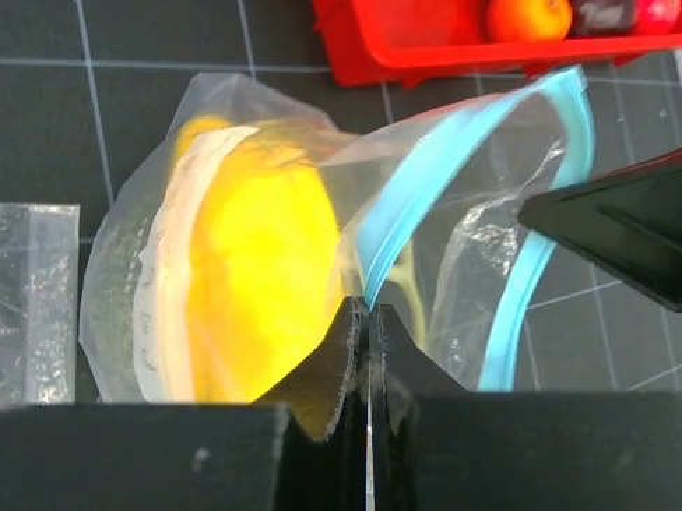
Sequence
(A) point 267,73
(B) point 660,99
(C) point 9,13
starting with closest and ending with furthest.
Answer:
1. (C) point 9,13
2. (A) point 267,73
3. (B) point 660,99

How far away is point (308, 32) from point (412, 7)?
10.3 centimetres

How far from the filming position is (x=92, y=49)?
13.58 inches

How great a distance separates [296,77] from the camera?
1.333 ft

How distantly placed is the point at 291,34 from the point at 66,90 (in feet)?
0.53

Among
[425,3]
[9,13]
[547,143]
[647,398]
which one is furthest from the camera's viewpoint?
[425,3]

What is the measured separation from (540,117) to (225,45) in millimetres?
247

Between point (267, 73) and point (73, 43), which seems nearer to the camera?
point (73, 43)

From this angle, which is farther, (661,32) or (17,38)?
(661,32)

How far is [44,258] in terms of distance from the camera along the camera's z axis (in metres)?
0.32

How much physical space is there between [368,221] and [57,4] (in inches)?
11.85

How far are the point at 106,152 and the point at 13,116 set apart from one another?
2.01 inches

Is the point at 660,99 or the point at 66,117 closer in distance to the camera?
the point at 66,117

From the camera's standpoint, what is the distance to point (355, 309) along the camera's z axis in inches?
5.37

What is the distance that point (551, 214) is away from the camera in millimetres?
244

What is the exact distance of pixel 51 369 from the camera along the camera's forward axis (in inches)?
12.38

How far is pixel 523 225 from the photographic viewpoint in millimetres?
250

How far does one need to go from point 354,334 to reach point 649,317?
55.6 cm

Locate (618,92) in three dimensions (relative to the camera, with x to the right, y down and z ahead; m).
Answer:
(0.310, -0.182, 0.587)

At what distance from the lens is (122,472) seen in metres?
0.03

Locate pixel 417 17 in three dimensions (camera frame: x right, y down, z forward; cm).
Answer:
(6.5, -20.2, 45.8)

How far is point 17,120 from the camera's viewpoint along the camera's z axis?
0.32 meters

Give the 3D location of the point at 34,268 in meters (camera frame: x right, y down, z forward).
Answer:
(-0.170, 0.007, 0.317)
